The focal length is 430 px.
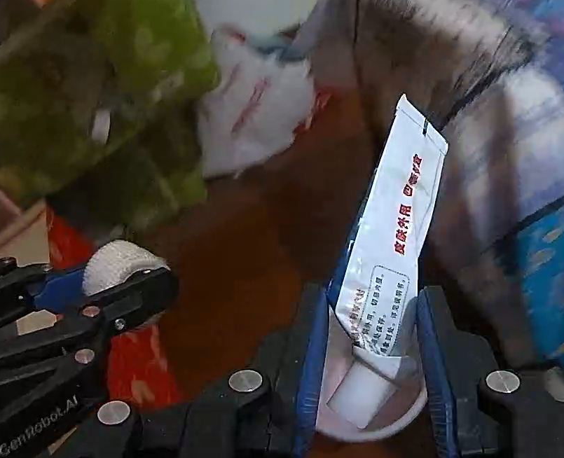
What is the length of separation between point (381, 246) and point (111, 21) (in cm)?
53.8

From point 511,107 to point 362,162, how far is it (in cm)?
61.6

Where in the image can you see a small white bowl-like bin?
[379, 420]

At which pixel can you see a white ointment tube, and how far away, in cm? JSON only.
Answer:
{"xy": [390, 234], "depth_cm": 13.4}

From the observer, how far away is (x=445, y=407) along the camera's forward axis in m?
0.073

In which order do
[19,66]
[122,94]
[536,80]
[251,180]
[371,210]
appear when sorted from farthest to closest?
1. [251,180]
2. [122,94]
3. [19,66]
4. [536,80]
5. [371,210]

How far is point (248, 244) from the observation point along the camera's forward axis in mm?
882

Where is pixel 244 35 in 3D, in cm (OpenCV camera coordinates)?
(-9.7, -43.2, 91.0)

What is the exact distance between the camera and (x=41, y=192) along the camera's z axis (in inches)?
26.33

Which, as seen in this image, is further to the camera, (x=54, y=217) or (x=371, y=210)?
(x=54, y=217)

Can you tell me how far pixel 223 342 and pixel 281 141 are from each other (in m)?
0.455

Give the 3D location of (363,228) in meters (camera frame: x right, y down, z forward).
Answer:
(0.025, 0.000, 0.132)

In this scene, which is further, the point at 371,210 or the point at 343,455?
the point at 343,455

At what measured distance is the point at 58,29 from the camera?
0.481 metres

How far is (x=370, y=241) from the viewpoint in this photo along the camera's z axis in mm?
131

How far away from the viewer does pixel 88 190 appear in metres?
0.827

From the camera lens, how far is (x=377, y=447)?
0.623 meters

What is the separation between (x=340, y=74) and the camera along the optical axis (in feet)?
1.998

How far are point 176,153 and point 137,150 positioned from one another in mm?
91
